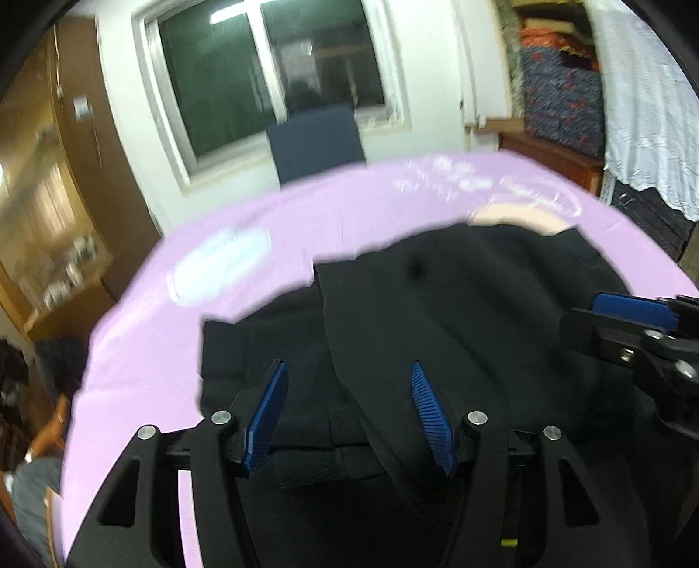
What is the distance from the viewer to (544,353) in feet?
0.400

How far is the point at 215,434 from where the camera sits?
64 mm

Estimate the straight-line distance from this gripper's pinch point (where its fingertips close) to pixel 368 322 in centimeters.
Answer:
4.1

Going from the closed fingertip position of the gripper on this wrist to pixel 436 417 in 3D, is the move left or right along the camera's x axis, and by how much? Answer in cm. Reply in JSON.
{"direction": "right", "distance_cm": 3.0}

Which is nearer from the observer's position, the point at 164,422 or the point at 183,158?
the point at 164,422

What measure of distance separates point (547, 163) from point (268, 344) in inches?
49.23

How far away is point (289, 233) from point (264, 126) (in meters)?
1.045

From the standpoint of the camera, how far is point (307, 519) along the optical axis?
107 millimetres

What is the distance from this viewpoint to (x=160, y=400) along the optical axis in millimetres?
198

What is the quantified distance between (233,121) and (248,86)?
192 millimetres

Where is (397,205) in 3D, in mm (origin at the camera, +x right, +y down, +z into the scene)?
(70, -136, 378)

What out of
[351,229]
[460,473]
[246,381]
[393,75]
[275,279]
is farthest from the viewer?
[393,75]

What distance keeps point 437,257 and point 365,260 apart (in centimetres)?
5.4

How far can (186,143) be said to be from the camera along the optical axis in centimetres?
99.3

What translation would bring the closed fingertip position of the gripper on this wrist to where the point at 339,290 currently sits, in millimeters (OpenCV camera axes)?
(-7, -39, 55)

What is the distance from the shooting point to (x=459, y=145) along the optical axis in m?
1.103

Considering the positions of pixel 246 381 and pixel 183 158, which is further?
pixel 183 158

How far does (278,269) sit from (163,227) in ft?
4.040

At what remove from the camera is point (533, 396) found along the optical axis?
11.2 cm

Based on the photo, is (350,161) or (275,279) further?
(350,161)

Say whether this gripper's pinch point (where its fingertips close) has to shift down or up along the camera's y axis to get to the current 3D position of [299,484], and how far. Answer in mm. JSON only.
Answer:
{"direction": "down", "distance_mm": 68}

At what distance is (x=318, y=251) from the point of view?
0.326 metres

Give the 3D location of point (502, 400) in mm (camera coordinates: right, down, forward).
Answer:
(80, 54, 118)

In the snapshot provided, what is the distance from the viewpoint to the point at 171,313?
0.969 ft

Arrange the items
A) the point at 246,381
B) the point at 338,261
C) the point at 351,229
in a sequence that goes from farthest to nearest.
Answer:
the point at 351,229 → the point at 338,261 → the point at 246,381

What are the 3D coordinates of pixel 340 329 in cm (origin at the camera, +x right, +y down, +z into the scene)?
(-0.6, 1.9, 16.3)

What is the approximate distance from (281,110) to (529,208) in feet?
3.780
